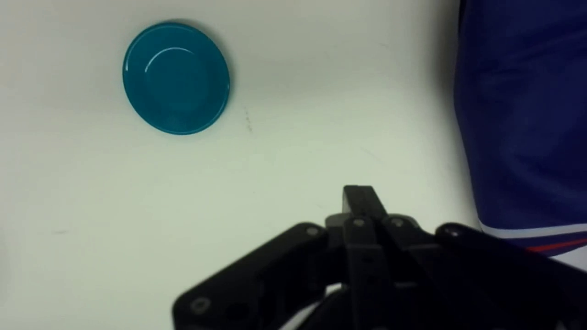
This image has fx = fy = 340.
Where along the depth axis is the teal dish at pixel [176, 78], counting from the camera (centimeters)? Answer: 31.0 centimeters
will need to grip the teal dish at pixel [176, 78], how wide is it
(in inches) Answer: 3.9 inches
